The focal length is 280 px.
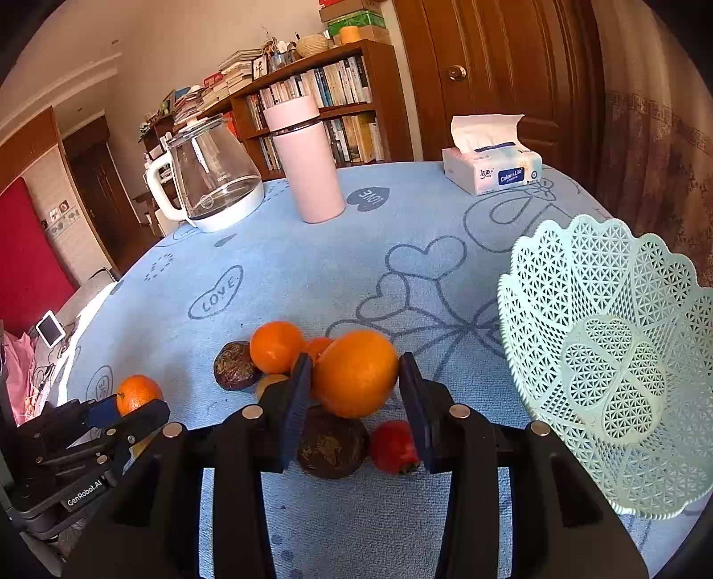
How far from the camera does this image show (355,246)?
0.284 metres

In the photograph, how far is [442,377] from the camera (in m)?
0.157

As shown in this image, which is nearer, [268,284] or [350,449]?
[350,449]

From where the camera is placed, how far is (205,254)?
35.2 centimetres

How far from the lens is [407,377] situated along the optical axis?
10.2 cm

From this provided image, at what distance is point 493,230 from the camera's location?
25.2cm

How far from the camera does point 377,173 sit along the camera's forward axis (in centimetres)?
43.3

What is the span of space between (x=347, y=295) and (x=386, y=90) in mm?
1007

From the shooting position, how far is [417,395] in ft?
0.288

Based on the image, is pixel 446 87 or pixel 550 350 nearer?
pixel 550 350

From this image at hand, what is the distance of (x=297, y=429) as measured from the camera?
0.279 ft

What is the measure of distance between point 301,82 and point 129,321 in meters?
1.184

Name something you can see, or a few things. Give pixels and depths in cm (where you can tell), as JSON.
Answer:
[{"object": "tomato", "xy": [392, 446], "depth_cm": 11.5}, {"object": "mint lattice basket", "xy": [615, 356]}]

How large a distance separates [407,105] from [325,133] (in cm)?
95.2

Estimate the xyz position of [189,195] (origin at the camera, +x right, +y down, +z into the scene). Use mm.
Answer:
(-285, -166, 392)

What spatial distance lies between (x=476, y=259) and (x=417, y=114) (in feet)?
3.511

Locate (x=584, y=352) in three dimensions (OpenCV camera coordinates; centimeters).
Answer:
(15.7, 4.1, 13.4)

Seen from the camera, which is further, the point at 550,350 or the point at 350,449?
the point at 550,350
